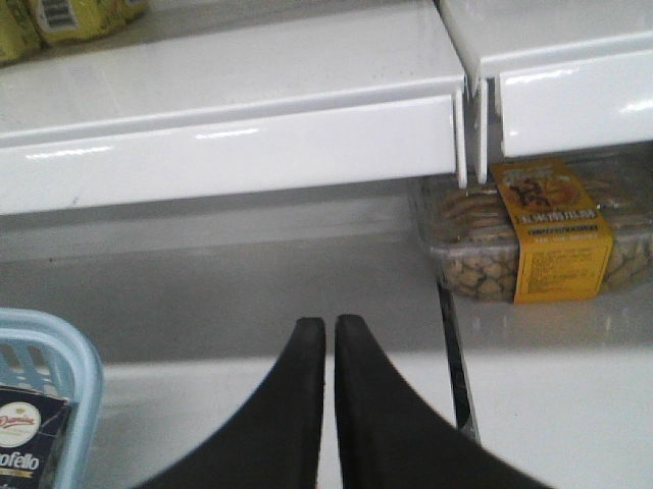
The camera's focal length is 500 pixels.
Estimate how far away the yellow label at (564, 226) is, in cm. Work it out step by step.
Real span ~ 7.3 cm
Opposite edges: (517, 235), (604, 219)
Apparent span = sqrt((604 - 517)**2 + (235 - 219)**2) = 88 px
Distance = focal length * real span / apparent span = 500 * 7.3 / 88 = 41.5 cm
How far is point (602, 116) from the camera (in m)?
0.165
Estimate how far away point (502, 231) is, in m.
0.447
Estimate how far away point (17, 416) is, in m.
0.268
